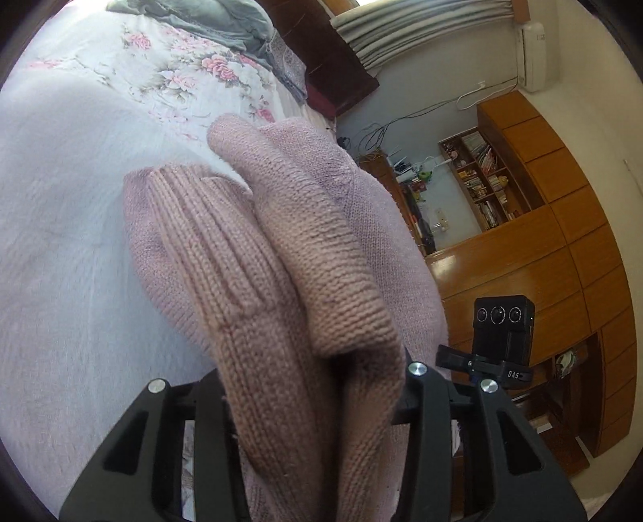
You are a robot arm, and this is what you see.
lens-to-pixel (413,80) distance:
1.50 metres
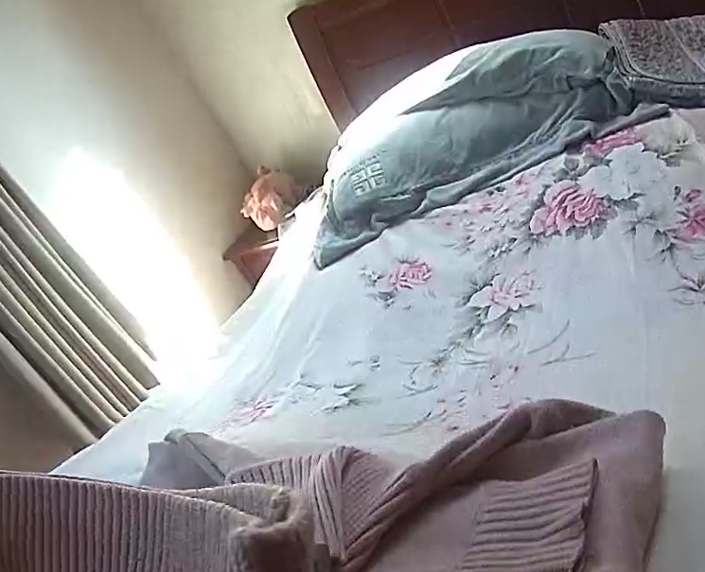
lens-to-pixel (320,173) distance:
2.13 metres
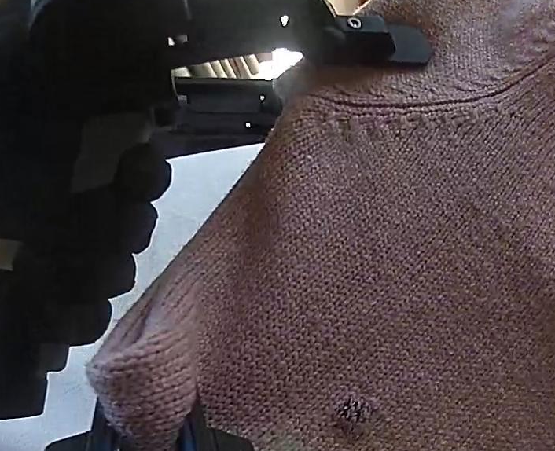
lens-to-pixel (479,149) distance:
0.16 metres
